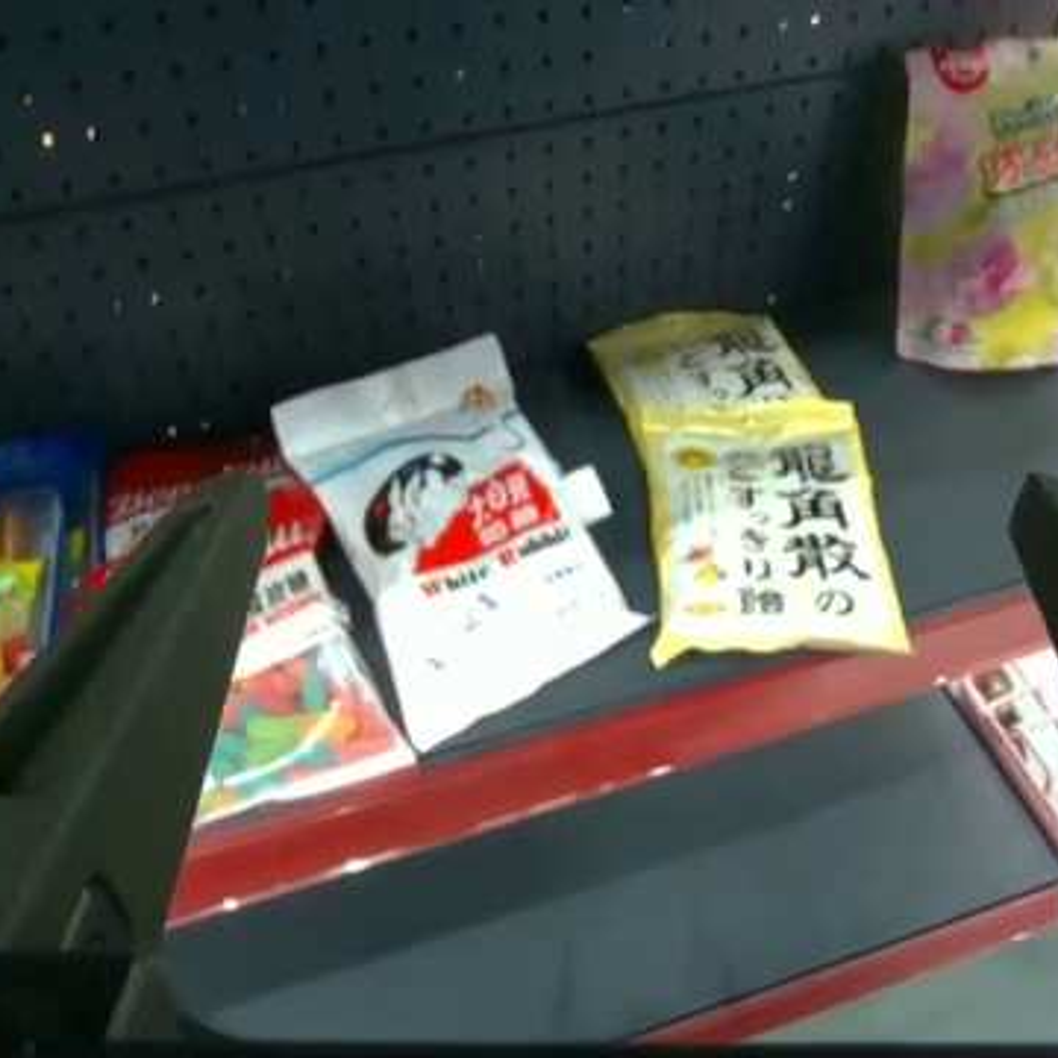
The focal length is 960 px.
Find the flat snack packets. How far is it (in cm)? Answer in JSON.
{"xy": [753, 515], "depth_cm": 54.6}
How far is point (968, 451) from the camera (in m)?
0.620
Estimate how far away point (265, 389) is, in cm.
63.1
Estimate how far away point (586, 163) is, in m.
0.596
